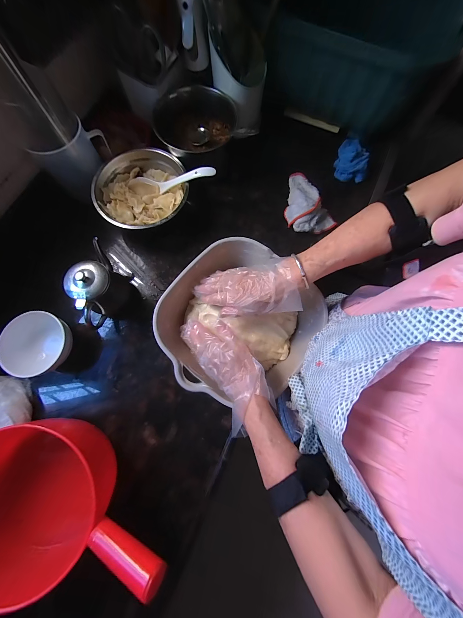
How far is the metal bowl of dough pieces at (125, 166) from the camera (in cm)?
48.7
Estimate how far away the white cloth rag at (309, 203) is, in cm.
52.2
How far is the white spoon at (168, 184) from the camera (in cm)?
47.9
